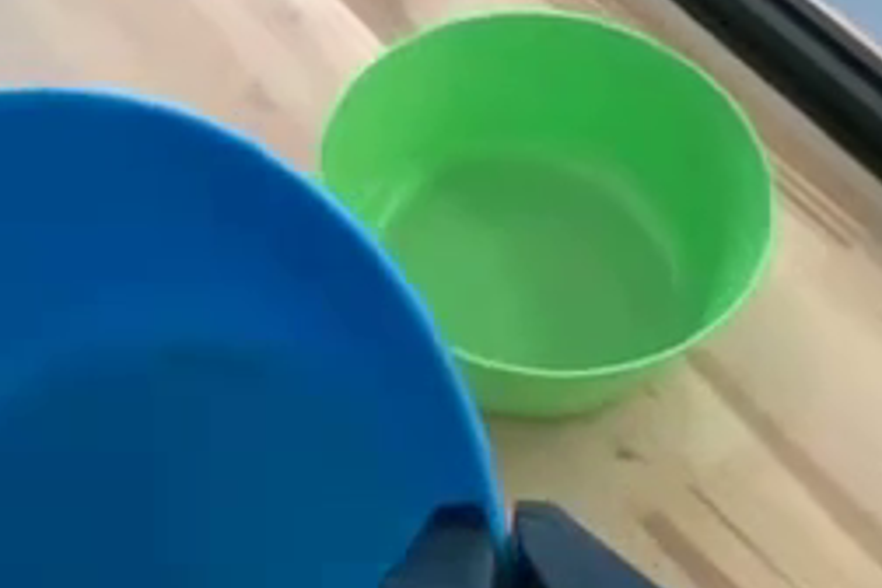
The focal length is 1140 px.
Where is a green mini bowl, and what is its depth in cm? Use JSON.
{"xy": [544, 159], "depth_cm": 34.6}
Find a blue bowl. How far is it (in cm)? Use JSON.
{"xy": [40, 358], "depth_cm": 14.9}
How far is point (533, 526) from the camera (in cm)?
9.8
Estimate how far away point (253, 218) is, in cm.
12.6
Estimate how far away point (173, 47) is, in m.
0.37
